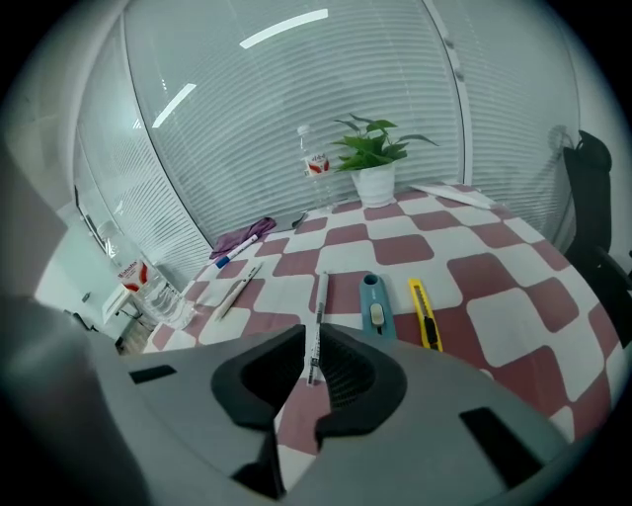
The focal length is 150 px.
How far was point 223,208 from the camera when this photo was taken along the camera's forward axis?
1.825 feet

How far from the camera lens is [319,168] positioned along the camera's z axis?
335mm

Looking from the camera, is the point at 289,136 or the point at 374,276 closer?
the point at 374,276

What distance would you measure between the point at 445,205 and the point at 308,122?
42.0 cm

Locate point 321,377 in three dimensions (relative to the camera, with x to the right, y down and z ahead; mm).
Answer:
(7, 115, 111)

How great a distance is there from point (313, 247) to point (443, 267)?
218 mm

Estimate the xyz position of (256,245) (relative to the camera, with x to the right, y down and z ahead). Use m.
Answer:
(-0.160, -0.013, 0.395)

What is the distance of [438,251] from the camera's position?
175 mm

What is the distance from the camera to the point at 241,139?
396 millimetres

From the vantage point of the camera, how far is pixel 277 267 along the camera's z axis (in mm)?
276

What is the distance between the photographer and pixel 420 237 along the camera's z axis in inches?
8.30

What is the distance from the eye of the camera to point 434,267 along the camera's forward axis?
0.524 ft

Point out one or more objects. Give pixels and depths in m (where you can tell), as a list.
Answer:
- white pen [237,290]: 0.244 m
- blue-capped marker [237,251]: 0.388 m
- teal utility knife [373,308]: 0.135 m
- yellow utility knife [425,313]: 0.121 m
- slim grey pen [320,301]: 0.173 m
- checkered cloth [493,296]

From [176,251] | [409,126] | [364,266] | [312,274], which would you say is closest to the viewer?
[364,266]

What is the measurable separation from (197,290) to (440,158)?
2.611 feet

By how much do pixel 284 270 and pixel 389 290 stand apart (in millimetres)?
173

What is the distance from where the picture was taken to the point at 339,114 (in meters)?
0.33
